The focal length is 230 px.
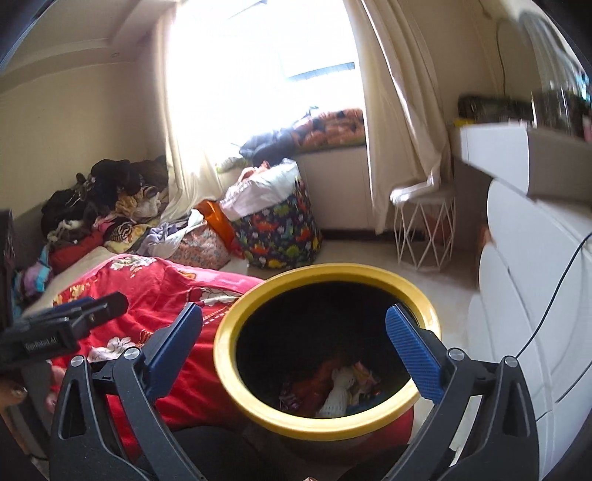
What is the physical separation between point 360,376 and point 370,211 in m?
1.21

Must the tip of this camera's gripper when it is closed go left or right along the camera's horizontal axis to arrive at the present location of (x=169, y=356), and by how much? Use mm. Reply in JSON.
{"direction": "left", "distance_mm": 54}

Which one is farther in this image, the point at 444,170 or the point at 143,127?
the point at 143,127

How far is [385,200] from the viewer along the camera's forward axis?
1147mm

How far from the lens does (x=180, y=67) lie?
139.9 centimetres

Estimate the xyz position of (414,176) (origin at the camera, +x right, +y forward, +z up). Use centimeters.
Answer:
(63.4, 105.0, 35.5)

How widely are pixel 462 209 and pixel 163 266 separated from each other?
140.3 cm

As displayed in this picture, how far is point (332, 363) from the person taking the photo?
0.40 m

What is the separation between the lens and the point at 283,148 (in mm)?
1400

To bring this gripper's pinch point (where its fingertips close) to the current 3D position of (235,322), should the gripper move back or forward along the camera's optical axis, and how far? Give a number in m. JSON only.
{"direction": "forward", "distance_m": 0.142}

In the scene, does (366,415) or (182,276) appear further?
(182,276)

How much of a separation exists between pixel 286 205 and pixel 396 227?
64.8cm

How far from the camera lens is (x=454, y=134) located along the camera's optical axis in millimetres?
771

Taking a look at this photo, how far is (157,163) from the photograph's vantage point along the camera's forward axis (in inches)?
70.68

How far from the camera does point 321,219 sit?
1570 mm

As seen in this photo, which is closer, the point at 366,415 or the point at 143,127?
the point at 366,415

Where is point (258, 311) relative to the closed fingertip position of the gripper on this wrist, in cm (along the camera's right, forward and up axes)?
(-5.4, 18.3, -6.1)

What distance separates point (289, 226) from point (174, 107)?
4.746 feet

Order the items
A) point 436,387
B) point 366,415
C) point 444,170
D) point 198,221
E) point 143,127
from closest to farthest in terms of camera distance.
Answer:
point 436,387
point 366,415
point 444,170
point 198,221
point 143,127

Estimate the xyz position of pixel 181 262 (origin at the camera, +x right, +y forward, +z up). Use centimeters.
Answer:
(-74.7, 136.8, -13.0)

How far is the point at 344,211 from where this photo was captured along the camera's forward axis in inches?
58.00

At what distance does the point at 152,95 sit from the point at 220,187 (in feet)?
4.69

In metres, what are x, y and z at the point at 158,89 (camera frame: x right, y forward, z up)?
(-1.231, 1.410, 1.384)

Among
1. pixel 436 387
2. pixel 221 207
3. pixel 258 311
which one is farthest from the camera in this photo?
pixel 221 207

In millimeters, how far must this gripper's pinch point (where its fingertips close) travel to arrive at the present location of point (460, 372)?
95

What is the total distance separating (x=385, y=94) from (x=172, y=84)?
5.569ft

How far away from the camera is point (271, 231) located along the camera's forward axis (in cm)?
123.8
